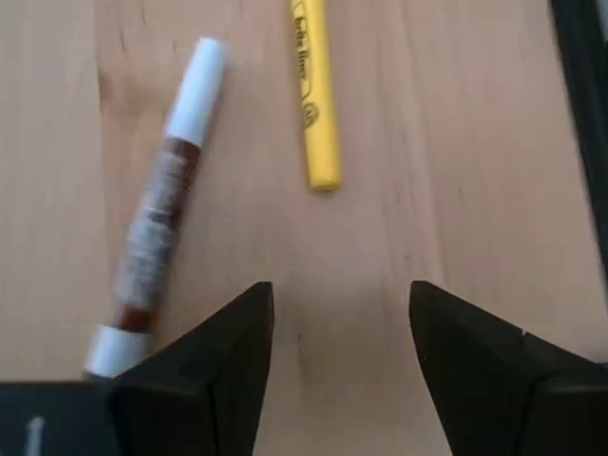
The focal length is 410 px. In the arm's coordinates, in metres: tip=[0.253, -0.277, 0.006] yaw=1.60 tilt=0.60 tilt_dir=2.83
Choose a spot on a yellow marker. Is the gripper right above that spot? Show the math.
Yellow marker: pixel (313, 100)
Spot straight below the gripper: (335, 304)
Error right in the image ≈ -0.009 m
Error up in the image ≈ 0.057 m
Image right, in the arm's axes = (cos(yaw), sin(yaw)) = (cos(1.60), sin(1.60)) = (-0.029, 1.000)
Image up, in the arm's axes = (-sin(yaw), cos(yaw)) = (-1.000, -0.029)
Move = error right × image right + error up × image up = -0.009 × (-0.029, 1.000) + 0.057 × (-1.000, -0.029) = (-0.057, -0.011) m
Goal = tip + move = (0.253, -0.277) + (-0.057, -0.011) = (0.196, -0.288) m
Distance to move = √((-0.057)² + (-0.011)²) = 0.058 m
Lined up (within 0.02 m)? 0.058 ≥ 0.02, so no
